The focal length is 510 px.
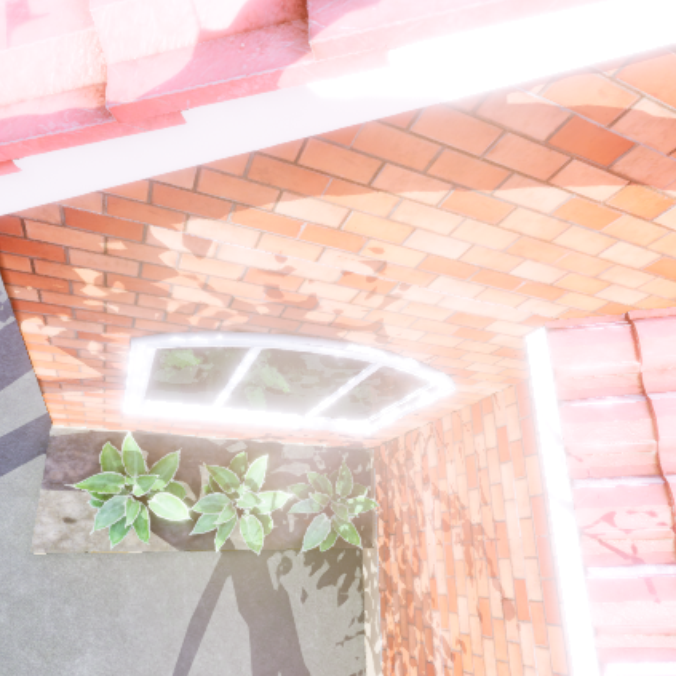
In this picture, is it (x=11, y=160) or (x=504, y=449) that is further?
(x=504, y=449)

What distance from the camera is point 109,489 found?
3.95 metres

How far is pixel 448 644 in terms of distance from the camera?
3.57 meters

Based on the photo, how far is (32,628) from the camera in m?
3.82

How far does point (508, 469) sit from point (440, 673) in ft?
5.66

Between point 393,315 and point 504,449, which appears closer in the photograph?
point 393,315

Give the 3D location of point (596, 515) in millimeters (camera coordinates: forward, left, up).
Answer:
(2059, -1103, -759)

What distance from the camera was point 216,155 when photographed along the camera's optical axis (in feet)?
3.75

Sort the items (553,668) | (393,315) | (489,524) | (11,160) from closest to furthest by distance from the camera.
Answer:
(11,160)
(393,315)
(553,668)
(489,524)

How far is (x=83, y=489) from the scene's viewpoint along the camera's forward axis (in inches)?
152

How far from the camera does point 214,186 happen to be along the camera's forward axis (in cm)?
167

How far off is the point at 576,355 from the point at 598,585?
102 centimetres

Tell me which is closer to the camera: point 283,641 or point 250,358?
point 250,358

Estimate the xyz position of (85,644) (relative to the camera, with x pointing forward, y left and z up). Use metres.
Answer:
(3.90, 2.01, -2.45)

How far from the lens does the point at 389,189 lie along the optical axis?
169 centimetres

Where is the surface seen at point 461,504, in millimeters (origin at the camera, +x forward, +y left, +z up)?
(3733, -939, -1275)

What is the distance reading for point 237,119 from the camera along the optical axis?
41.7 inches

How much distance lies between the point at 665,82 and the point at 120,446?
4350 mm

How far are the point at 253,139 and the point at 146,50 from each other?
24 centimetres

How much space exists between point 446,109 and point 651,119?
57 centimetres

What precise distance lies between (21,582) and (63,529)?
52cm

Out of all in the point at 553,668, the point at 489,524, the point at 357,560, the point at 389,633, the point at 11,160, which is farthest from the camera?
the point at 357,560

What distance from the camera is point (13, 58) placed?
1.10 meters
